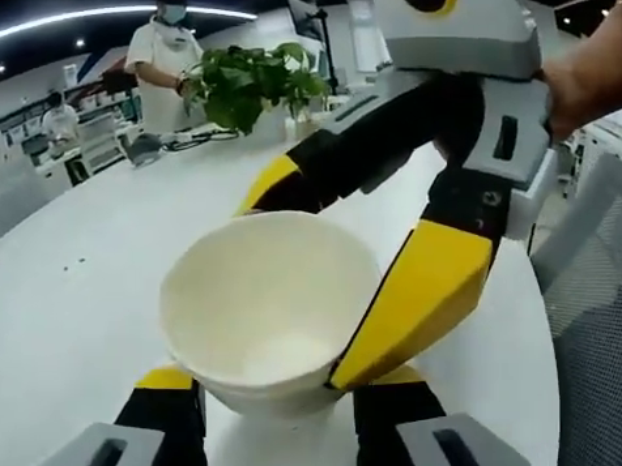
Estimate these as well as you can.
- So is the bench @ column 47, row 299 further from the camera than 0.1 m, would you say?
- yes
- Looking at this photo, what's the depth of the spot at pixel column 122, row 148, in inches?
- roughly 91.4 in
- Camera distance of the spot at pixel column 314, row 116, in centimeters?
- roughly 70.7 cm
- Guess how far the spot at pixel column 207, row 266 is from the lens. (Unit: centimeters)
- roughly 9.7 cm
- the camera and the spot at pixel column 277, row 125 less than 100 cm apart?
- yes
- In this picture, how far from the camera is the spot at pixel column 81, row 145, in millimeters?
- roughly 1885 mm
